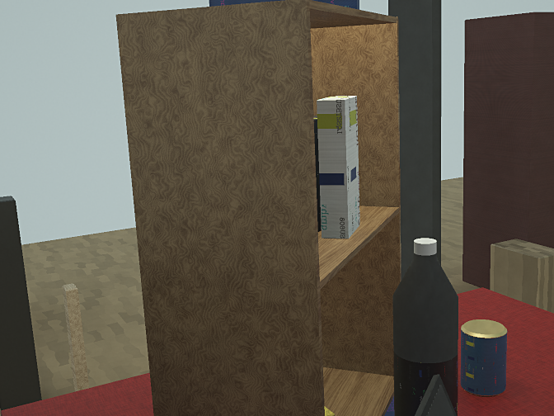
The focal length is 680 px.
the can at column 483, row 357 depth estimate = 1.095 m
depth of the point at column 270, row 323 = 0.780 m
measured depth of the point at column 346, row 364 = 1.213 m
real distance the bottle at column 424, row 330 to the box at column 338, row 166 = 0.245 m
